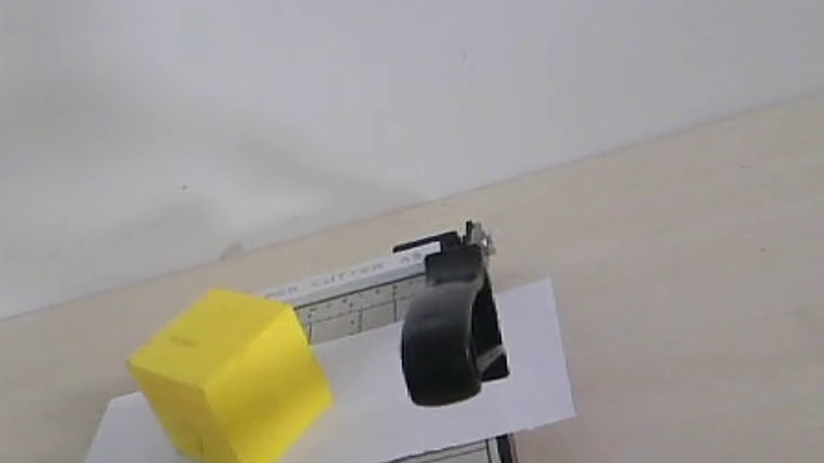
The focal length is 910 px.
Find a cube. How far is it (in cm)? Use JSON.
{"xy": [233, 380], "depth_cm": 39.7}
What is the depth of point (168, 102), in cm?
63.1
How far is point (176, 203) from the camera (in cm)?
67.8
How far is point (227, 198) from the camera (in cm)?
67.3
